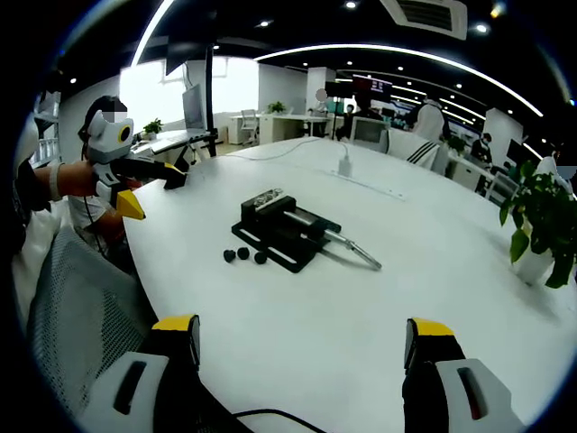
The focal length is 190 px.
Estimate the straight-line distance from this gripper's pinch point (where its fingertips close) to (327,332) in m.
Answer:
0.089

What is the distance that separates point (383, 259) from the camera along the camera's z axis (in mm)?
288

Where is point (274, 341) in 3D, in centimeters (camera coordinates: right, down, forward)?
(-2.6, 12.1, 17.8)

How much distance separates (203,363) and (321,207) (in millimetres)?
356

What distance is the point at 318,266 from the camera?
0.892ft

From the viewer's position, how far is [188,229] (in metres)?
0.324

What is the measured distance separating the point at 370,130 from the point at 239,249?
208.0 centimetres

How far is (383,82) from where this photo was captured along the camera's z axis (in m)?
2.016

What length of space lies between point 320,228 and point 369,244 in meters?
0.106

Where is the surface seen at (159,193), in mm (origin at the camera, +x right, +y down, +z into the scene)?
(-418, -104, 455)

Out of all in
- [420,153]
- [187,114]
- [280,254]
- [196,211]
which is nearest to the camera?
[280,254]

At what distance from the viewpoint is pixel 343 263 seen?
0.913ft

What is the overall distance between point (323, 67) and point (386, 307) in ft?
17.699

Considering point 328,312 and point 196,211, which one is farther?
point 196,211

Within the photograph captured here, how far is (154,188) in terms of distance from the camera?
49.0 centimetres

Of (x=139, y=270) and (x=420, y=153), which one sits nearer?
(x=139, y=270)

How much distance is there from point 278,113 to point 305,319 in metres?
4.321

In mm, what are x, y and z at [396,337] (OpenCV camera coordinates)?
(115, 130, 178)

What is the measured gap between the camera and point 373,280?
252 millimetres

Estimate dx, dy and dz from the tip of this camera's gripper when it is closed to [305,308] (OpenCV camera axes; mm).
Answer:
(4, 34, 90)

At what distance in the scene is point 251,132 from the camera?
3.894 m

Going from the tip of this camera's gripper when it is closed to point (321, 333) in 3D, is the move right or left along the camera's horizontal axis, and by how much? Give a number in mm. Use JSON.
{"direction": "right", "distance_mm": 21}

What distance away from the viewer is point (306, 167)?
63.7 centimetres

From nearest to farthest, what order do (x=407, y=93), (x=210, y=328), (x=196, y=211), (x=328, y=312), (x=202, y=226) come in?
(x=210, y=328) → (x=328, y=312) → (x=202, y=226) → (x=196, y=211) → (x=407, y=93)

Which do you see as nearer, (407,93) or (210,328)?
(210,328)

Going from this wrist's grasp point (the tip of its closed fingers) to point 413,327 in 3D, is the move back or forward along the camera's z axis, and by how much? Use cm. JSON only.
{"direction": "back", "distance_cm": 4.3}

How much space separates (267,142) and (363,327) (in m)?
3.967
